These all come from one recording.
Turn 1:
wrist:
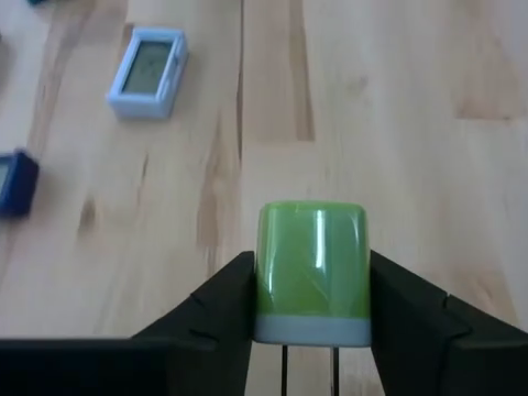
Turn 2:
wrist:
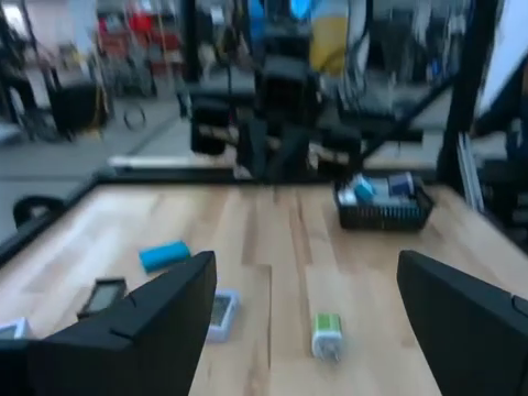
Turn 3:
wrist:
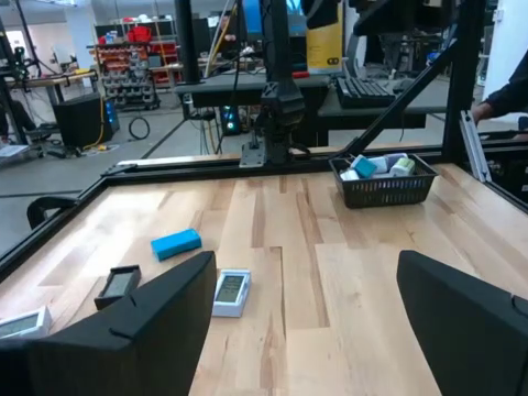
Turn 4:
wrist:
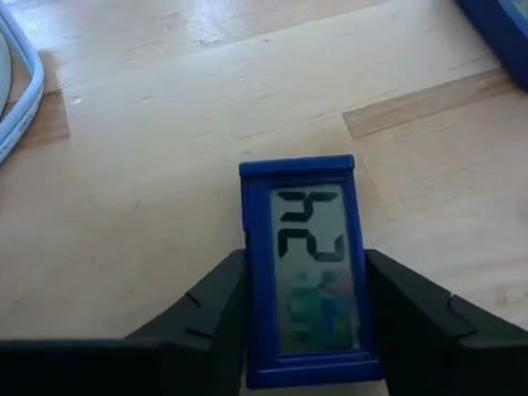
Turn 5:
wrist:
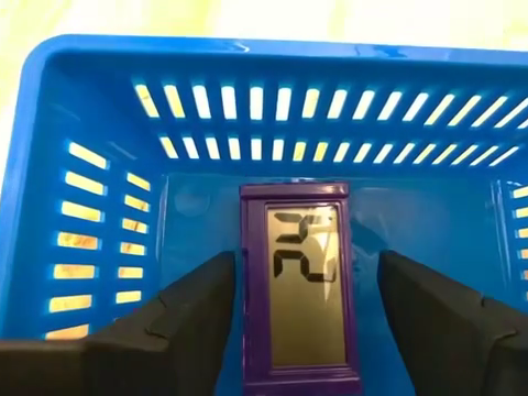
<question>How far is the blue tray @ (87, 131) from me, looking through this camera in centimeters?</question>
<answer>8.7</answer>
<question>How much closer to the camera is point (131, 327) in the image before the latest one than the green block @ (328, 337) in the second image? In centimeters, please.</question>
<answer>22.2</answer>
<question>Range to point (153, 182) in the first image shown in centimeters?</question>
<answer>20.3</answer>
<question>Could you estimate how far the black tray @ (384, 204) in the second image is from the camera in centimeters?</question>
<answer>53.7</answer>
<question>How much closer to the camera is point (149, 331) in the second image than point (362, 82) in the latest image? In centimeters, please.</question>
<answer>2.0</answer>
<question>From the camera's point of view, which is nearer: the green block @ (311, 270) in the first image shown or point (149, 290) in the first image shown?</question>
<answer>green block @ (311, 270) in the first image shown</answer>
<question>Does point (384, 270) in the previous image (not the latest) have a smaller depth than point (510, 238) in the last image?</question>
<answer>Yes</answer>
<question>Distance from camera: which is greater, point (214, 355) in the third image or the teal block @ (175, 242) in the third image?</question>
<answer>teal block @ (175, 242) in the third image</answer>
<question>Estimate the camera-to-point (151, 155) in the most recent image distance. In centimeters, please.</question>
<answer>11.6</answer>
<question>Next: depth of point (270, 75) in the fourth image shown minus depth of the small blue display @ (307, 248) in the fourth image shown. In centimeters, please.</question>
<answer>3.4</answer>
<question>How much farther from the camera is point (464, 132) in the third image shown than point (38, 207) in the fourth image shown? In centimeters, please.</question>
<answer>56.7</answer>
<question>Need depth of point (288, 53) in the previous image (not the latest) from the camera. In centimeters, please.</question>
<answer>13.2</answer>
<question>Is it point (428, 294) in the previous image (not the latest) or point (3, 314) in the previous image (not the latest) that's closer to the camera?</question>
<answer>point (428, 294) in the previous image (not the latest)</answer>
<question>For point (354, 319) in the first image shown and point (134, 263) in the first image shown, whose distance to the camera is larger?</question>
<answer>point (134, 263) in the first image shown</answer>
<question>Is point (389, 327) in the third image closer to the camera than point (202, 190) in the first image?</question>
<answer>No</answer>
